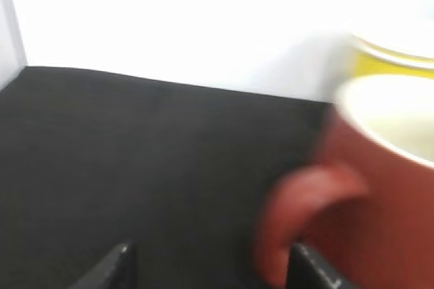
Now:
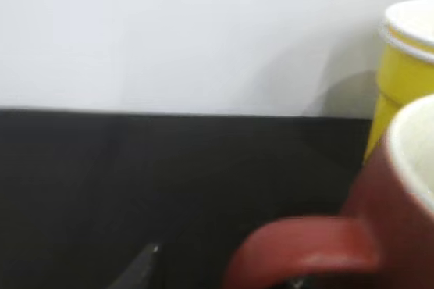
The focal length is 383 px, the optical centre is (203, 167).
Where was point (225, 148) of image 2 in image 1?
[238, 113]
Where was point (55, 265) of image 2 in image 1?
[110, 162]
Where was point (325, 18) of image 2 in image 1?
[327, 25]
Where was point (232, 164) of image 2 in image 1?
[240, 123]
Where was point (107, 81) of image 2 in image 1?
[159, 56]
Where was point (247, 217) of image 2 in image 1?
[241, 155]
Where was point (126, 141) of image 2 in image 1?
[167, 99]
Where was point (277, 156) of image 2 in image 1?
[275, 123]
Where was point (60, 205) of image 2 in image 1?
[116, 131]
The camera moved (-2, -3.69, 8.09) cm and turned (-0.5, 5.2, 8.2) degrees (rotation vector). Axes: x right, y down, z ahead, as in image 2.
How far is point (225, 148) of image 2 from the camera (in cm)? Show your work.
Match in image 1: (238, 113)
Lens distortion: small
Without the rotation = (238, 113) rotated by (0.5, -5.2, -8.2) degrees = (195, 108)
Shift in y = 108 - 148 = -40 px
Pixels from centre = 108 - 167 = -59 px
Depth = (focal length * move down - pixels from centre * move ahead) / shift = (383 * (-3.69) - (-59) * 8.09) / (-40) = (-1413.27 - (-477.31)) / (-40) = -935.96 / (-40) = 23.4 cm
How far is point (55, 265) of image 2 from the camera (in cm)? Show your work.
Match in image 1: (110, 162)
Lens distortion: small
Without the rotation = (110, 162) rotated by (0.5, -5.2, -8.2) degrees = (72, 175)
Shift in y = 175 - 265 = -90 px
Pixels from centre = 175 - 167 = 8 px
Depth = (focal length * move down - pixels from centre * move ahead) / shift = (383 * (-3.69) - 8 * 8.09) / (-90) = (-1413.27 - 64.72) / (-90) = -1477.99 / (-90) = 16.4 cm
